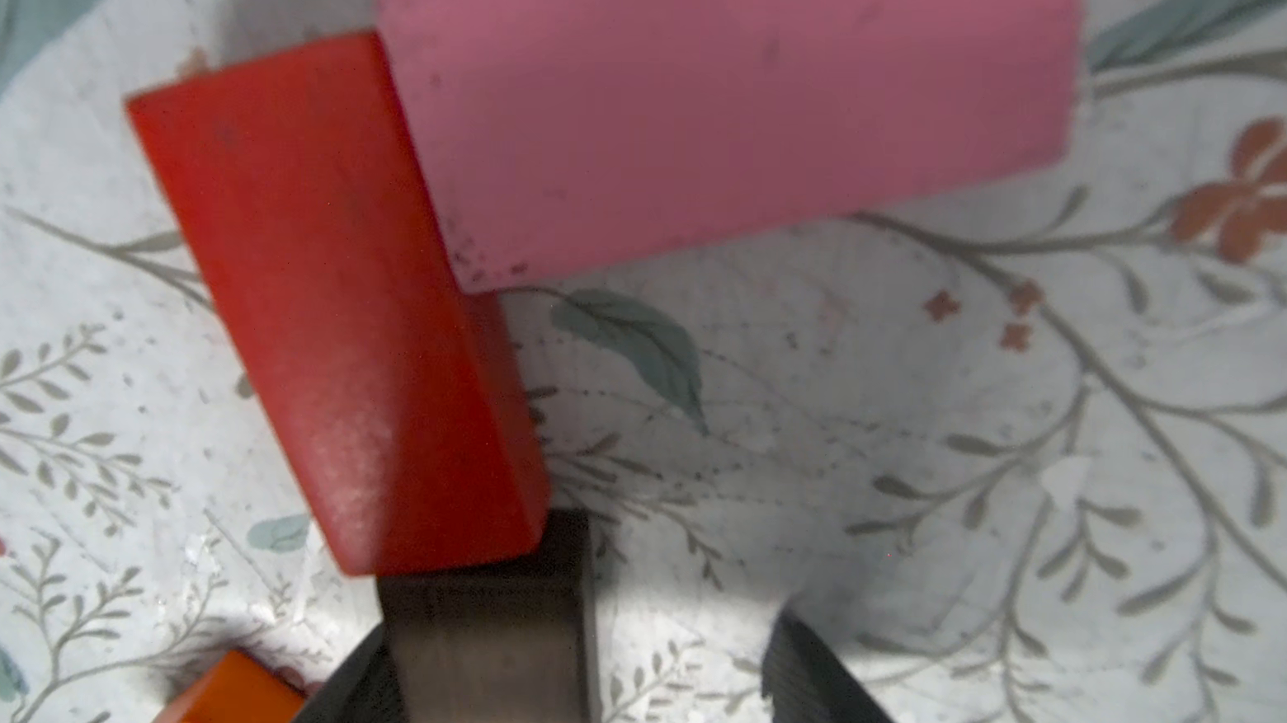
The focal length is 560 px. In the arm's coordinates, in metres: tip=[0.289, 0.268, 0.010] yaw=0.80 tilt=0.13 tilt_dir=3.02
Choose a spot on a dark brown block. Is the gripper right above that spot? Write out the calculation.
Dark brown block: pixel (506, 698)
Where the gripper would land: (602, 653)
Offset right in the picture ≈ -0.013 m
Offset up in the picture ≈ 0.005 m (measured parallel to the ground, though from here the point appears below the landing spot)
Picture right, in the arm's axes = (cos(yaw), sin(yaw)) = (cos(0.80), sin(0.80)) = (0.697, 0.717)
Picture up, in the arm's axes = (-sin(yaw), cos(yaw)) = (-0.717, 0.697)
Move = offset right · picture right + offset up · picture up = -0.013 · (0.697, 0.717) + 0.005 · (-0.717, 0.697) = (-0.013, -0.006) m
Target = tip + move = (0.289, 0.268) + (-0.013, -0.006) = (0.276, 0.262) m
Distance to move = √((-0.013)² + (-0.006)²) = 0.014 m
Lined up (within 0.02 m)? 0.014 < 0.02, so yes
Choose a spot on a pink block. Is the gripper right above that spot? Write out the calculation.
Pink block: pixel (737, 74)
Where the gripper would land: (602, 653)
Offset right in the picture ≈ 0.013 m
Offset up in the picture ≈ 0.085 m
Picture right, in the arm's axes = (cos(yaw), sin(yaw)) = (cos(0.80), sin(0.80)) = (0.697, 0.717)
Picture up, in the arm's axes = (-sin(yaw), cos(yaw)) = (-0.717, 0.697)
Move = offset right · picture right + offset up · picture up = 0.013 · (0.697, 0.717) + 0.085 · (-0.717, 0.697) = (-0.052, 0.069) m
Target = tip + move = (0.289, 0.268) + (-0.052, 0.069) = (0.237, 0.337) m
Distance to move = √((-0.052)² + 0.069²) = 0.086 m
Lined up (within 0.02 m)? 0.086 ≥ 0.02, so no
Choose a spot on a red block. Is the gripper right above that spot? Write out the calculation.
Red block: pixel (343, 305)
Where the gripper would land: (602, 653)
Offset right in the picture ≈ -0.028 m
Offset up in the picture ≈ 0.062 m
Picture right, in the arm's axes = (cos(yaw), sin(yaw)) = (cos(0.80), sin(0.80)) = (0.697, 0.717)
Picture up, in the arm's axes = (-sin(yaw), cos(yaw)) = (-0.717, 0.697)
Move = offset right · picture right + offset up · picture up = -0.028 · (0.697, 0.717) + 0.062 · (-0.717, 0.697) = (-0.064, 0.023) m
Target = tip + move = (0.289, 0.268) + (-0.064, 0.023) = (0.225, 0.291) m
Distance to move = √((-0.064)² + 0.023²) = 0.068 m
Lined up (within 0.02 m)? 0.068 ≥ 0.02, so no
